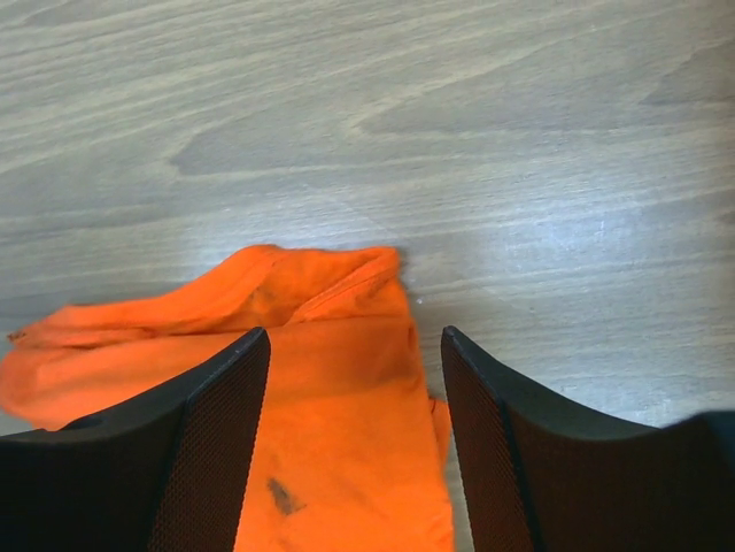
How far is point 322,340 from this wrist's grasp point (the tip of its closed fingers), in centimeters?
5.8

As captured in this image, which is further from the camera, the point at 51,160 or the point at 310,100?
the point at 51,160

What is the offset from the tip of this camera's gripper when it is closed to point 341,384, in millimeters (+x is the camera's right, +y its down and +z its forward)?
(-7, 28, 55)

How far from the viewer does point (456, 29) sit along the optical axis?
0.22m

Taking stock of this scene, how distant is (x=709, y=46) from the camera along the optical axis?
0.20 meters

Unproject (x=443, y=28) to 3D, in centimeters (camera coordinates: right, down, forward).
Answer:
(3.6, -12.3, 22.0)

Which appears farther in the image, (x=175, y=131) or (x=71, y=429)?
(x=175, y=131)

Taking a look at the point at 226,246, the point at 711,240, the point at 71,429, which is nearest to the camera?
the point at 71,429

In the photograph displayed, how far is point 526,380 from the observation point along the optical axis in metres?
0.10

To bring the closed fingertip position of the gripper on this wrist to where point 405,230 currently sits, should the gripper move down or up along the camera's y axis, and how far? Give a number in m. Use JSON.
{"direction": "up", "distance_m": 0.044}

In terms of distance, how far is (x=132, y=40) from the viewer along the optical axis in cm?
25.0

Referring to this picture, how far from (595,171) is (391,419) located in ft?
0.49

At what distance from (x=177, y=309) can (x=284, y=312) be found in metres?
0.06

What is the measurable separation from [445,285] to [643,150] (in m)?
0.11

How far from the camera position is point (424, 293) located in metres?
0.23

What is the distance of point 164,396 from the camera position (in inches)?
3.55

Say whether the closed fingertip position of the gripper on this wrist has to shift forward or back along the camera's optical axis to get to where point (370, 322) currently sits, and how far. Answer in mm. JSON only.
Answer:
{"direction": "forward", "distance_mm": 55}

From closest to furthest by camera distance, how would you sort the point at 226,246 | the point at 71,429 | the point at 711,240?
the point at 71,429 < the point at 711,240 < the point at 226,246

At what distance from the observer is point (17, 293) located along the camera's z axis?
0.27 m

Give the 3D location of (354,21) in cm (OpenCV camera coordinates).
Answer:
(-0.8, -13.1, 22.8)

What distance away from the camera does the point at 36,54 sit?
0.26 meters

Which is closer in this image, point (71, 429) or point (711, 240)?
point (71, 429)

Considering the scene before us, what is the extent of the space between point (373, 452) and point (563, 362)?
0.327 feet

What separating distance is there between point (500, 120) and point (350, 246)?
0.10 metres

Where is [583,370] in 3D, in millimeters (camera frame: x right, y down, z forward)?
(102, 44, 214)

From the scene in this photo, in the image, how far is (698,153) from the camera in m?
0.20

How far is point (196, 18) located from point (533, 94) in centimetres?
18.3
